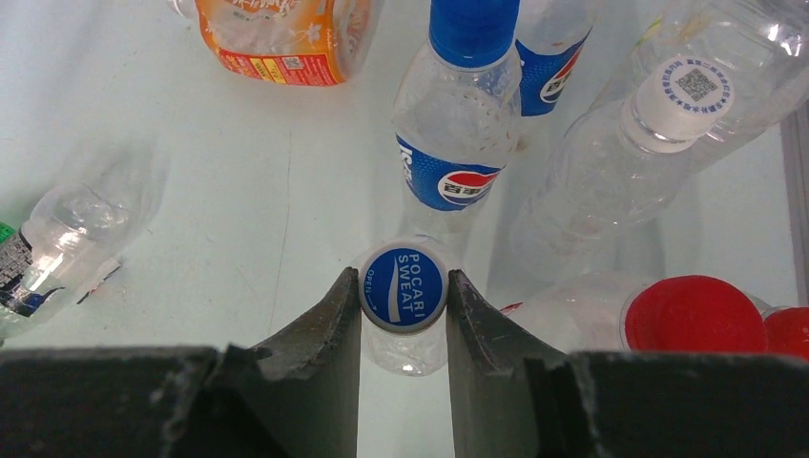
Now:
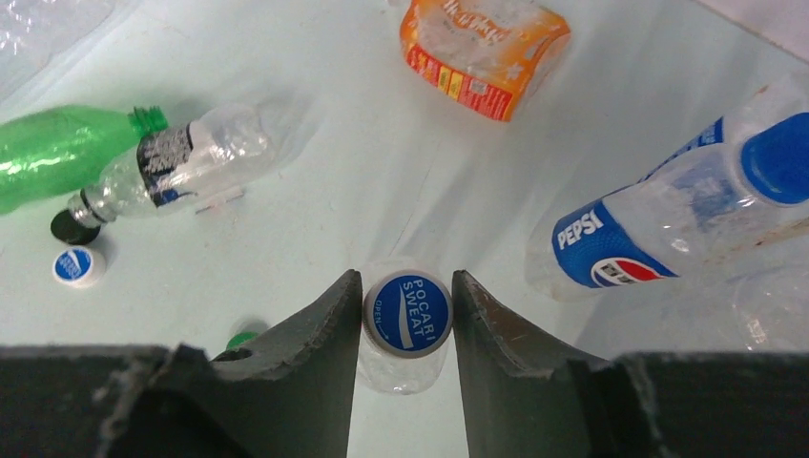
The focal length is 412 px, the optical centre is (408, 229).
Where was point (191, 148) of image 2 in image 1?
[30, 248]
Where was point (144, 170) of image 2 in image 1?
out of view
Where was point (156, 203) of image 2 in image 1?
[25, 314]
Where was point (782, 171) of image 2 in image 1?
[457, 37]
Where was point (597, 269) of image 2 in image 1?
[442, 191]
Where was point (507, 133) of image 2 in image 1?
[351, 92]
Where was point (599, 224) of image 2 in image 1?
[409, 152]
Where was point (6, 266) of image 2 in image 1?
out of view
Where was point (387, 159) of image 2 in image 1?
[245, 170]
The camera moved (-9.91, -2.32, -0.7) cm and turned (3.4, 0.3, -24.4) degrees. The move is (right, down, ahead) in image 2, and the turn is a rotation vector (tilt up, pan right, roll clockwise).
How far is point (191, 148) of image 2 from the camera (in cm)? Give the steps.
In image 1: (30, 248)
Lens distortion: small
Without the rotation = (30, 248) rotated by (-3.4, -0.3, 24.4) degrees = (50, 114)
Disparity in x = 50 - 191 = -141 px
Pixels from centre = 50 - 408 = -358 px
Depth = (focal length * move right - pixels from centre * move ahead) / disparity = (412 * (-9.91) - (-358) * (-0.7)) / (-141) = (-4082.92 - 250.6) / (-141) = -4333.52 / (-141) = 30.7 cm
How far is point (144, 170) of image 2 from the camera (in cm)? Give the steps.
In image 1: out of view, so can't triangulate
Estimated depth: about 29.5 cm
